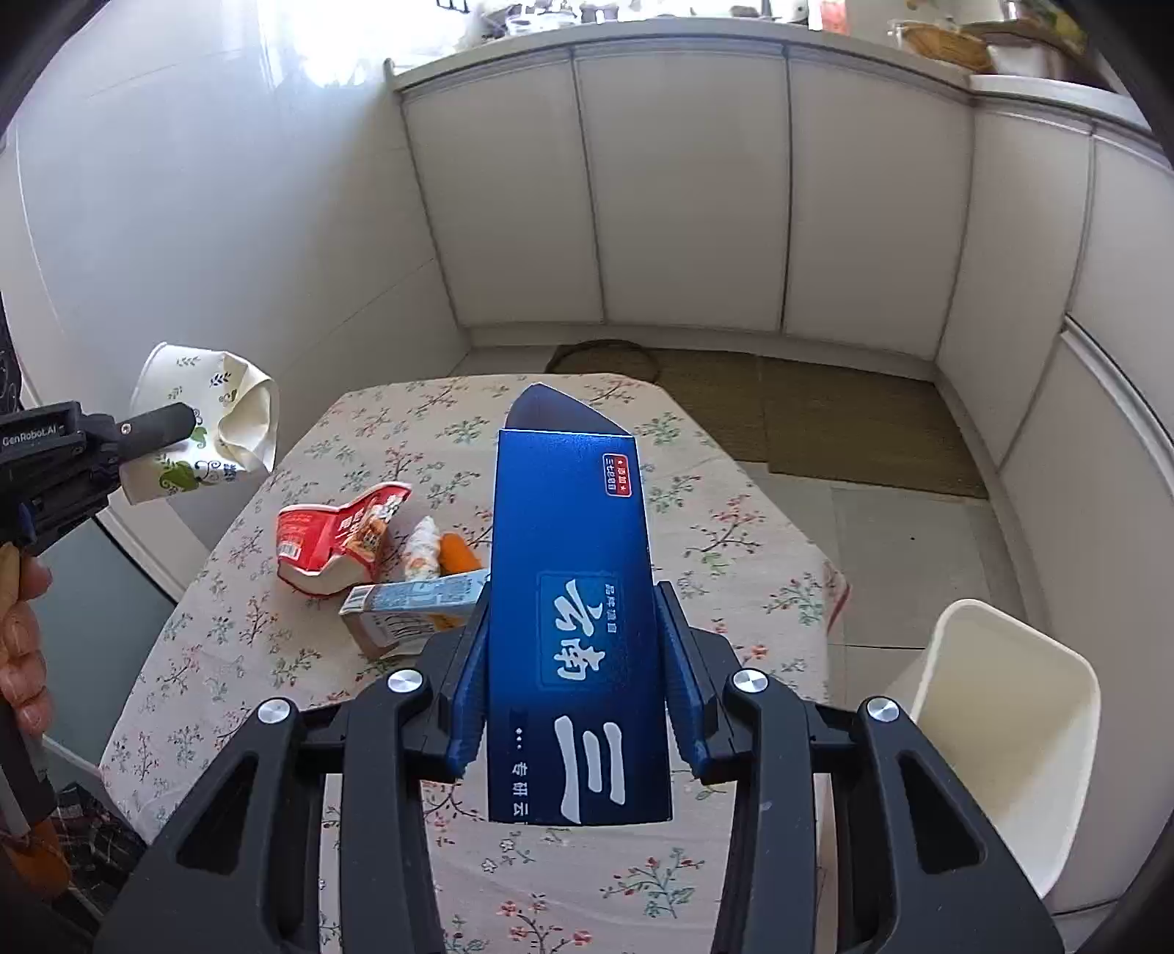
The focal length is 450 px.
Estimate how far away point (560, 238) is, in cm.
86.1
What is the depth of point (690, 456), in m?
0.406
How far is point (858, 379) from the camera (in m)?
0.880
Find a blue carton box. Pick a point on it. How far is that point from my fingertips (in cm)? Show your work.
Where the fingertips would meet: pixel (582, 610), depth: about 12.9 cm
Blue carton box: pixel (577, 740), depth: about 8.7 cm
Ahead = object depth - fingertip depth = 8.7 - 12.9 = -4.2 cm
Right of the fingertips: about -0.1 cm
Down from the fingertips: about 1.8 cm
Straight-line distance = sqrt(ahead^2 + right^2 + down^2) = sqrt((-4.2)^2 + (-0.1)^2 + 1.8^2) = 4.6 cm
